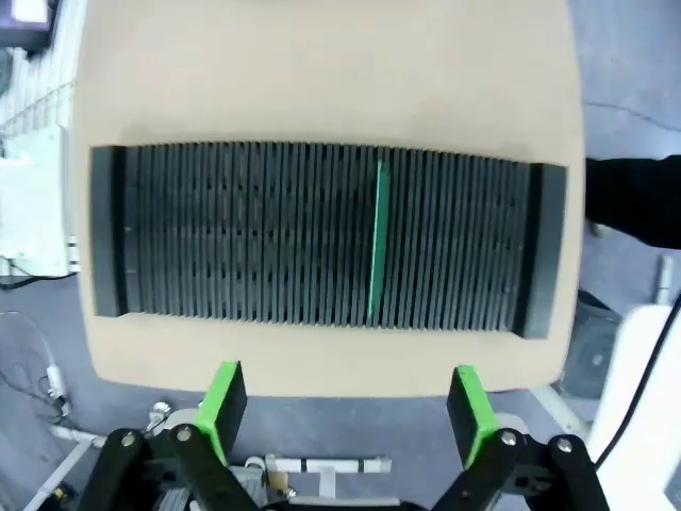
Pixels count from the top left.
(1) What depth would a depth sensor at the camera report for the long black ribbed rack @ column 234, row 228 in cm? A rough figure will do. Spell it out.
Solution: Thirty-six centimetres
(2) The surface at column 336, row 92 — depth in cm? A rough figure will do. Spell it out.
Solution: Thirty-six centimetres
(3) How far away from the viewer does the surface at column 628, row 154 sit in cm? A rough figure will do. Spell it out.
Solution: One hundred nineteen centimetres
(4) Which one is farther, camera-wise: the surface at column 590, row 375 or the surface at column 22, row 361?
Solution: The surface at column 22, row 361
